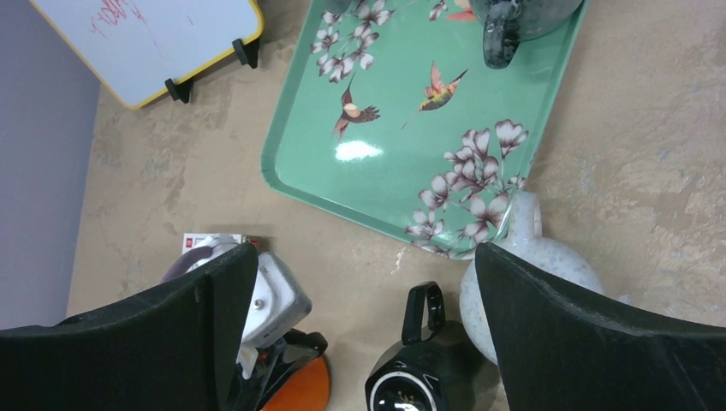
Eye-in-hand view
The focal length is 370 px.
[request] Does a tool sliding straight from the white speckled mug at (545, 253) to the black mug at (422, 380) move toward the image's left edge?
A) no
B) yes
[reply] B) yes
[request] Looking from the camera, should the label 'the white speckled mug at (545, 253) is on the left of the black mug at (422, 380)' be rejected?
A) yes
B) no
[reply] A) yes
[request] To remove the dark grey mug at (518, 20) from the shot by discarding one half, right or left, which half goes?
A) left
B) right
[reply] B) right
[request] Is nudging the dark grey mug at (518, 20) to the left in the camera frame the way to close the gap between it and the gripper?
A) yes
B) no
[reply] A) yes
